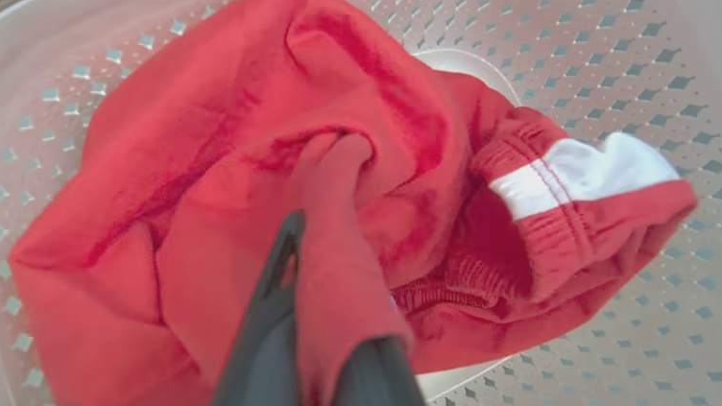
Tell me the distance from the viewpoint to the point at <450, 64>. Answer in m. 0.272
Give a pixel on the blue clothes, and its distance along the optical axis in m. Not visible.
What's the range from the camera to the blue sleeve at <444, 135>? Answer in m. Not found.
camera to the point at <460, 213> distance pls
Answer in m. 0.183
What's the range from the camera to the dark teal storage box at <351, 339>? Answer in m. Not in the image.
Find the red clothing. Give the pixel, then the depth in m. <252, 110>, 0.168 meters
